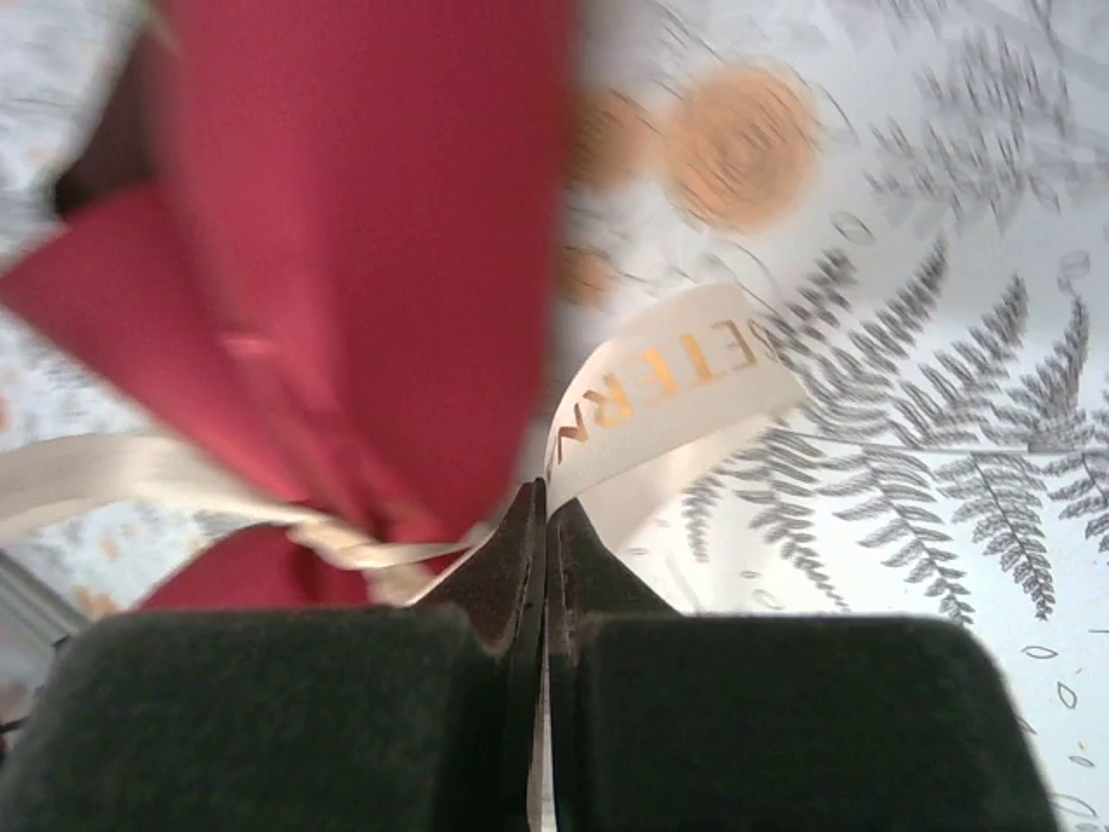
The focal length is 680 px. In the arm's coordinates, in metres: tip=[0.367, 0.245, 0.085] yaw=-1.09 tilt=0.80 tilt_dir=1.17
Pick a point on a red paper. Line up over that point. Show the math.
Red paper: at (347, 226)
Spot straight below the gripper: (680, 423)
Offset right in the image ≈ -0.047 m
Offset up in the image ≈ 0.059 m
Image right, in the arm's axes = (cos(yaw), sin(yaw)) = (cos(-1.09), sin(-1.09)) = (0.462, -0.887)
Image up, in the arm's axes = (-sin(yaw), cos(yaw)) = (0.887, 0.462)
Move = offset right × image right + offset up × image up = -0.047 × (0.462, -0.887) + 0.059 × (0.887, 0.462) = (0.031, 0.069) m
Target = tip + move = (0.367, 0.245) + (0.031, 0.069) = (0.398, 0.314) m
Length of the move = √(0.031² + 0.069²) = 0.076 m
Lined up to begin with (within 0.02 m)? 0.076 ≥ 0.02, so no
